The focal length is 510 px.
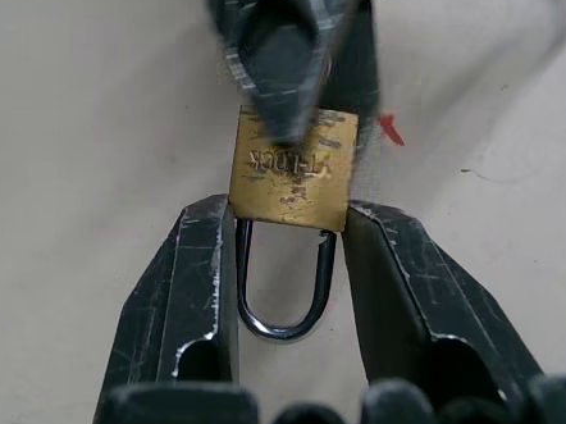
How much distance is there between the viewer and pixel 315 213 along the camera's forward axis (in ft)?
0.32

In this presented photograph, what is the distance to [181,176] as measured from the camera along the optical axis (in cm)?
18.3

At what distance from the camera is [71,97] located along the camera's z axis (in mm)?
191

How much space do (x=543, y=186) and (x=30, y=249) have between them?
0.19 m

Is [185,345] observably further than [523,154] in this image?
No

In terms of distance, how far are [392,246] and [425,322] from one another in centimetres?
1.5

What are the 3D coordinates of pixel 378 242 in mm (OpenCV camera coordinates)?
(15, 5, 82)

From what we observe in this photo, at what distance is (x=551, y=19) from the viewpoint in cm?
21.8

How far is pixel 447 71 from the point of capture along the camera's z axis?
20.5 cm

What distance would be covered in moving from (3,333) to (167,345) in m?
0.13

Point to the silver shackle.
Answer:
(286, 291)

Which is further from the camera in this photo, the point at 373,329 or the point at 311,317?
the point at 311,317

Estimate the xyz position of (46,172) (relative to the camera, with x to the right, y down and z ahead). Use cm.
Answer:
(-8.7, -1.5, 18.0)

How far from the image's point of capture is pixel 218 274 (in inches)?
2.74

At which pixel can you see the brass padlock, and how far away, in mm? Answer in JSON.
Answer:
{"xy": [293, 172], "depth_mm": 97}

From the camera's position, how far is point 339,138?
0.10 m

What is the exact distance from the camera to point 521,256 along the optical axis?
180 millimetres

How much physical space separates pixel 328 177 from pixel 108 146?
0.381 feet

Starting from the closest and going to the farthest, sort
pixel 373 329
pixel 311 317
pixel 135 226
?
pixel 373 329
pixel 311 317
pixel 135 226
